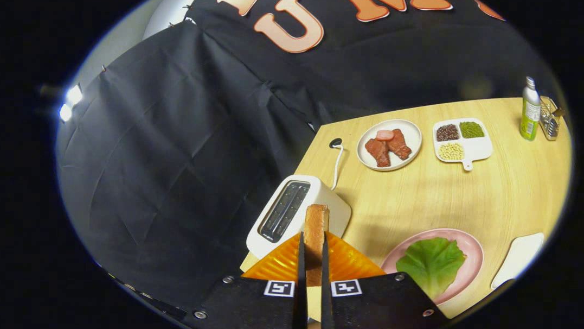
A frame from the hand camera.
Judging by eye, the toasted bread slice near x=315, y=236 is 5.1 in from the camera.
The actual distance between the toasted bread slice near x=315, y=236 and point x=252, y=199 is close to 36.1 in.
Comparing how far point x=379, y=188 and point x=348, y=187 are from the camera, the farther is point x=348, y=187.
